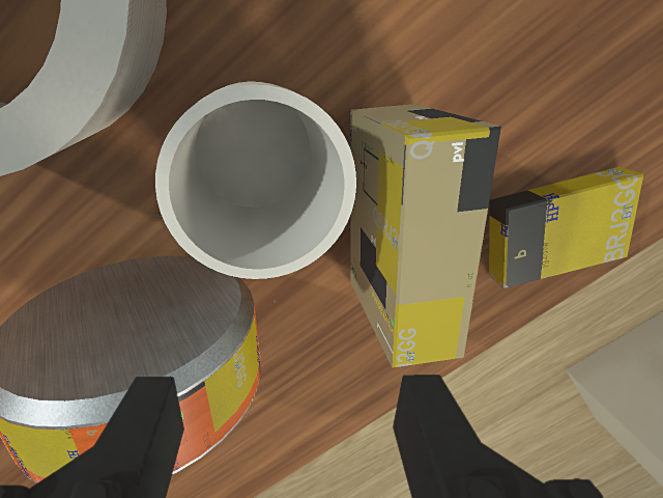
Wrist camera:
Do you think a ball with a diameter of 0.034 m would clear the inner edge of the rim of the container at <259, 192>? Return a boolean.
true
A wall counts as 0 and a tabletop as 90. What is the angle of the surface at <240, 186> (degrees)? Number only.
90
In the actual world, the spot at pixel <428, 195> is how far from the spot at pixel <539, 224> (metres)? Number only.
0.093
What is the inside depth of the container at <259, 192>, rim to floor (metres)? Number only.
0.050
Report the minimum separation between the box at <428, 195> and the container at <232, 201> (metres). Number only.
0.012
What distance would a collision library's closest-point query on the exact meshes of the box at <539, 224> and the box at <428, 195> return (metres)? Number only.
0.038
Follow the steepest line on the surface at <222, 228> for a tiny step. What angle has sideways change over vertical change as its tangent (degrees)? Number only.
2
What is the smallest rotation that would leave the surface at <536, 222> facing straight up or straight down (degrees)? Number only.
0
